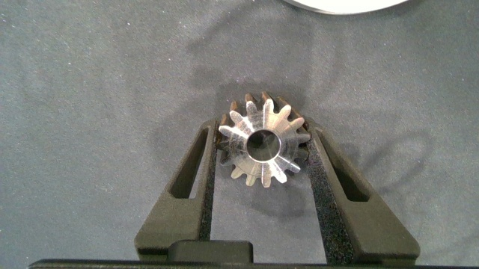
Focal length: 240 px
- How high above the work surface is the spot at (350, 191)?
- 0.050 m
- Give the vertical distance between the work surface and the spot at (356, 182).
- 0.050 m
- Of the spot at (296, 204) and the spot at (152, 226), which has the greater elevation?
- the spot at (152, 226)
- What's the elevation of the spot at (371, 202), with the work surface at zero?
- 0.060 m
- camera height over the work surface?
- 0.125 m
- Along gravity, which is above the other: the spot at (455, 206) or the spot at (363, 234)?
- the spot at (363, 234)
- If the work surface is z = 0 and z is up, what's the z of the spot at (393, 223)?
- 0.068 m
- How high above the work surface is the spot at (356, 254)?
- 0.075 m
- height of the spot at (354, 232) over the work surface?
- 0.070 m
